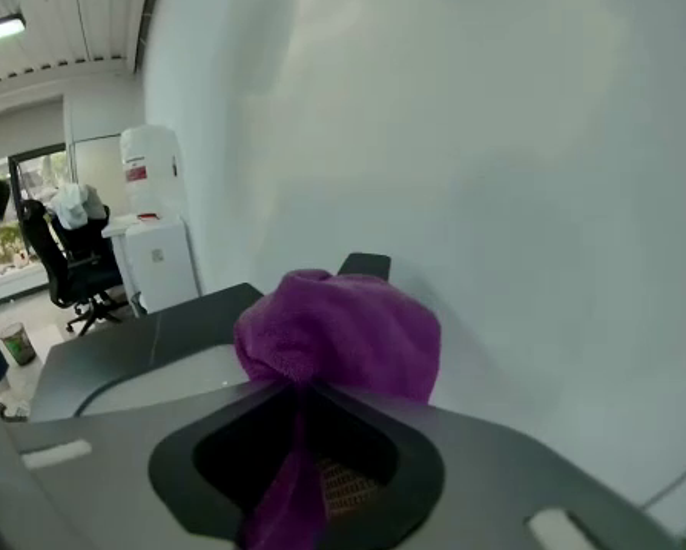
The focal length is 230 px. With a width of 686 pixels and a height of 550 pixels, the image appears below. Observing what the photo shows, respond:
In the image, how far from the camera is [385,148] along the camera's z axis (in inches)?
8.44

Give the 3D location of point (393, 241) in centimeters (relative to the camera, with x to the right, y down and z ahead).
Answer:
(5.4, -3.5, 24.6)

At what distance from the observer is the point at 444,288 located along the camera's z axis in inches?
8.72

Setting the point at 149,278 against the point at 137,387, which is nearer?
the point at 137,387

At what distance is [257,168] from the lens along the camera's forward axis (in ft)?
1.264

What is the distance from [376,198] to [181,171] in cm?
104.6

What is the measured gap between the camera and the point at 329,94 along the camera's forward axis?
23.3 centimetres

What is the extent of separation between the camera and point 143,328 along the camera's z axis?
14.16 inches

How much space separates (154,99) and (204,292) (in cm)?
157.6

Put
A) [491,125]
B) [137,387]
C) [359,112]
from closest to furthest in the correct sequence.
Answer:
[491,125], [359,112], [137,387]

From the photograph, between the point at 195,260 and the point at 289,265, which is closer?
the point at 289,265

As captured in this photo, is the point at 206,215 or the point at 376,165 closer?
the point at 376,165

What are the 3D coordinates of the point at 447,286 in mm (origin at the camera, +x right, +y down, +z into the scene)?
(101, 11, 219)

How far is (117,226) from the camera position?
1217mm

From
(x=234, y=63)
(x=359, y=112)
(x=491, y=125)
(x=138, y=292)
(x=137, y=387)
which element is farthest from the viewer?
(x=138, y=292)

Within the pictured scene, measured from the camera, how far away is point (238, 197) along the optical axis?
47.5cm

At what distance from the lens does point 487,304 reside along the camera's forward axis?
196 mm

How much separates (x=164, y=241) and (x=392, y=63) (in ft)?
3.759

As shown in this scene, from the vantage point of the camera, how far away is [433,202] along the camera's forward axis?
0.203 meters

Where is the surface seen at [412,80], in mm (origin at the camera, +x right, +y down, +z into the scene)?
(67, -174, 171)

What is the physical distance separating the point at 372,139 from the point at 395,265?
13.6 centimetres

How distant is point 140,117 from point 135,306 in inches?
99.69

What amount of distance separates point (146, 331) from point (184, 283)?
31.78 inches
